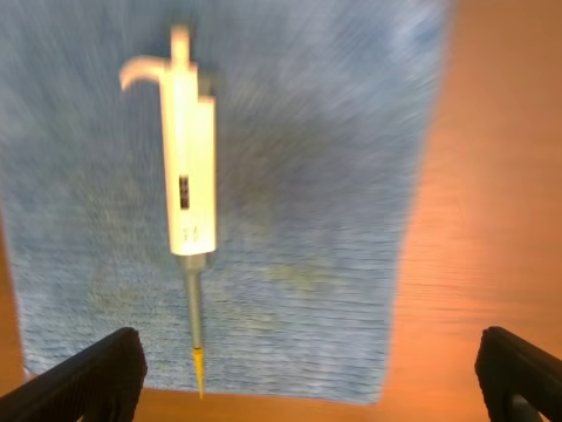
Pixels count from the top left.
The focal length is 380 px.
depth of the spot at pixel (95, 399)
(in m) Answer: around 0.084 meters
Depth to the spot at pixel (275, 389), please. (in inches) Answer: around 12.3 inches
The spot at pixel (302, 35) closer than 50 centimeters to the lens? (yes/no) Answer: yes
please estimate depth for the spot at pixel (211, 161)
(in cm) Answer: around 24.7 centimeters
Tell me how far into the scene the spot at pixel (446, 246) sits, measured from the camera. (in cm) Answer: around 27.1 centimeters
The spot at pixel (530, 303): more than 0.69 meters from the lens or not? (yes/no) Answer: no
